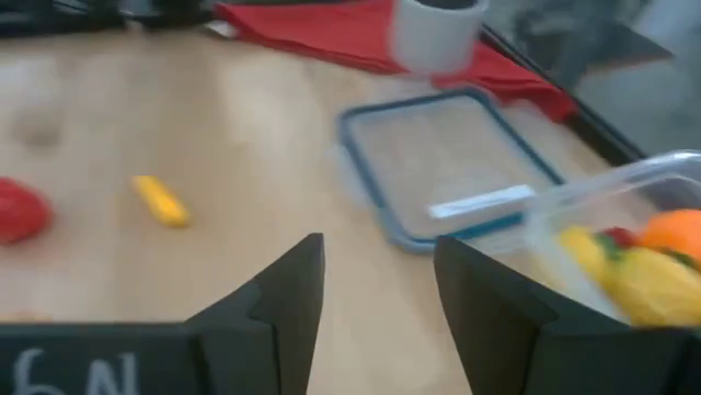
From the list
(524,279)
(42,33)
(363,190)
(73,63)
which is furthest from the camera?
(42,33)

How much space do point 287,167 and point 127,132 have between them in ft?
0.513

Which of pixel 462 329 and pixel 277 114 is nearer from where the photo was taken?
pixel 462 329

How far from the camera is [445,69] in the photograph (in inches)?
15.87

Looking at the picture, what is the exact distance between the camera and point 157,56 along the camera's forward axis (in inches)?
16.10

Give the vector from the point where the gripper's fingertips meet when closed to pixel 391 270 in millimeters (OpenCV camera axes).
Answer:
(19, 34, 145)

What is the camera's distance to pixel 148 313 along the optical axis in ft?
0.739

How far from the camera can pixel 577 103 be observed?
0.369m

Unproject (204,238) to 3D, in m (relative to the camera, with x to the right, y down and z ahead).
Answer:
(-0.107, 0.031, 0.262)

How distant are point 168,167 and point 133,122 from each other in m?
0.075

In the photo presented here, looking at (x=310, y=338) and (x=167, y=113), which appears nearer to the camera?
(x=310, y=338)

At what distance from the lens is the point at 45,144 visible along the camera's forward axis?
312 millimetres

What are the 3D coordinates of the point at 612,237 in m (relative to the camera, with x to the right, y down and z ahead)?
(0.189, 0.029, 0.254)

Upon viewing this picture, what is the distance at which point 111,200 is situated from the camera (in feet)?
0.915

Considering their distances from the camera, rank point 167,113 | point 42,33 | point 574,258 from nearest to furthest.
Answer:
point 574,258 → point 167,113 → point 42,33

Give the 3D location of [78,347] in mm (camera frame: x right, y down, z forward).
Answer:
(-27, 15, 34)

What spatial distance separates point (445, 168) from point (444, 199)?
1.43 inches

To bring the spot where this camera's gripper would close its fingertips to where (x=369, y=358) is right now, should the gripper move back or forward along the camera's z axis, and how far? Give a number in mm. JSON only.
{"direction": "forward", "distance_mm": 107}

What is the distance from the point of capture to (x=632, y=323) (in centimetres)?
21.5

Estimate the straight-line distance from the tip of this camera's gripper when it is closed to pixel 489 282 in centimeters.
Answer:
3.9

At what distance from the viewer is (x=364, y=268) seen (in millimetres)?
254

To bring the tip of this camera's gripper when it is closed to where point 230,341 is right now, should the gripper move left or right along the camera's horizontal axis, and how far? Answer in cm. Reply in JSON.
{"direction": "left", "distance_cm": 2.4}

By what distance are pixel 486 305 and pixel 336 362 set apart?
0.528ft

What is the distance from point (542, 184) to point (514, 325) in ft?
0.925

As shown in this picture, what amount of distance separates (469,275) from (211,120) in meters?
0.321

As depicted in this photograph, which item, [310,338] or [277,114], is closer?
[310,338]

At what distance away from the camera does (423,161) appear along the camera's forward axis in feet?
1.053
